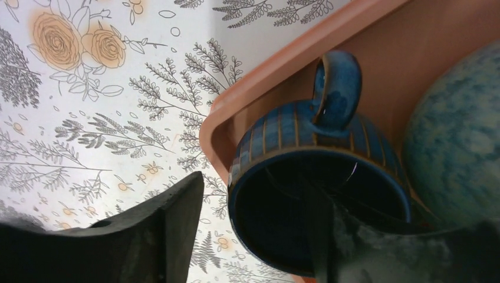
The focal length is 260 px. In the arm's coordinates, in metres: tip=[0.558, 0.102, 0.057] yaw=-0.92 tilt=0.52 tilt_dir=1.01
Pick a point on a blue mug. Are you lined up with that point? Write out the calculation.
Blue mug: at (315, 141)
Spot straight below the gripper: (251, 175)
Error right in the picture ≈ 0.033 m
Error up in the picture ≈ 0.038 m
Picture right, in the arm's axes = (cos(yaw), sin(yaw)) = (cos(-0.92), sin(-0.92)) = (0.606, -0.796)
Picture up, in the arm's axes = (-sin(yaw), cos(yaw)) = (0.796, 0.606)
Move = error right * picture right + error up * picture up = 0.033 * (0.606, -0.796) + 0.038 * (0.796, 0.606) = (0.050, -0.003) m
Target = tip + move = (0.558, 0.102) + (0.050, -0.003) = (0.608, 0.099) m
Distance to move = sqrt(0.050^2 + (-0.003)^2) = 0.050 m
Lined up (within 0.02 m)? 0.050 >= 0.02, so no
